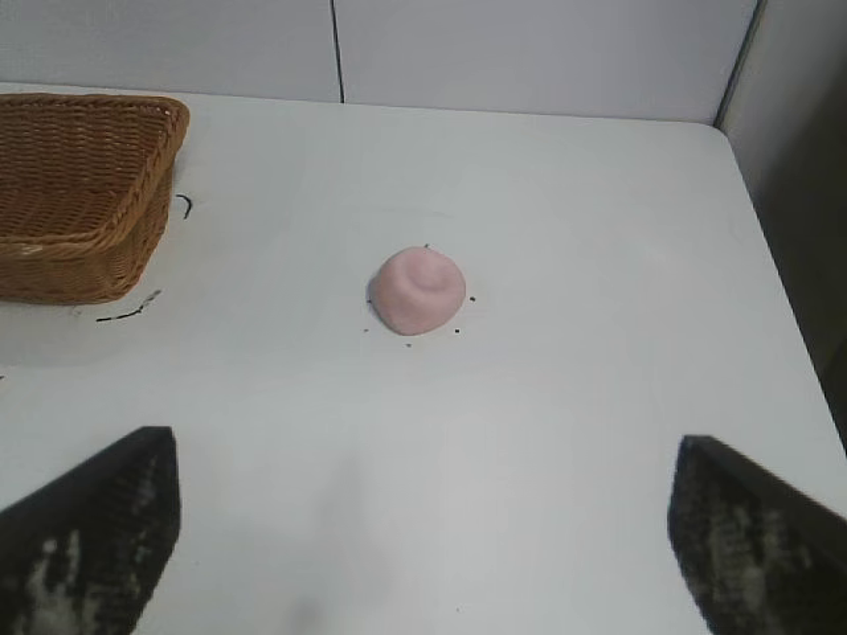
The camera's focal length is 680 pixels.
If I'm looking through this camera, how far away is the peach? roughly 0.463 m
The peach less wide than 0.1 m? yes
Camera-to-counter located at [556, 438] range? roughly 0.416 m
